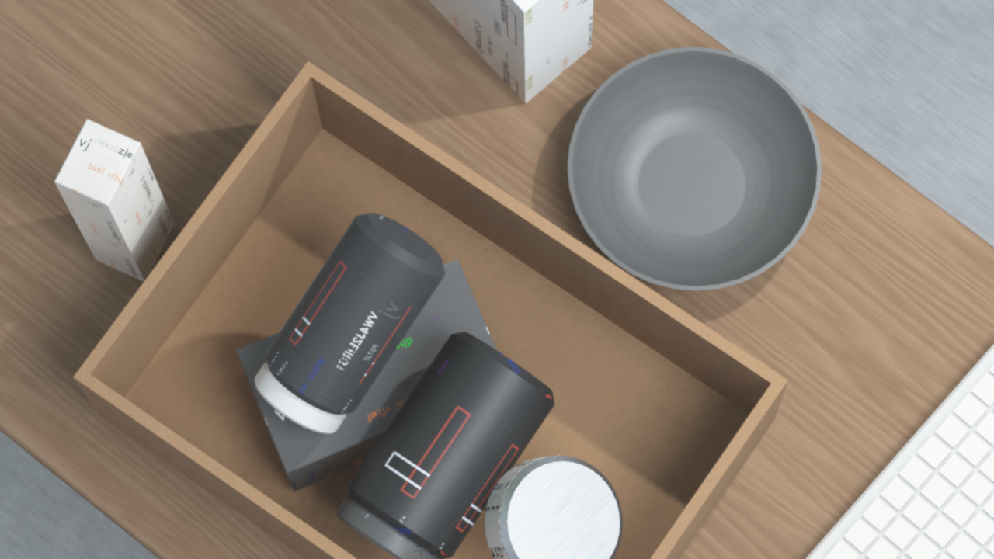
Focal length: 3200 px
Query: Work out how far the surface at column 71, row 533 is from the camera's viewpoint. [m] Round it.
Result: 3.0
Query: Depth of the jar @ column 349, row 322 from the viewer? [m] Round it.
Result: 2.0
Query: So is the bowl @ column 694, row 168 further from the camera than 1.6 meters, would you say?
Result: Yes
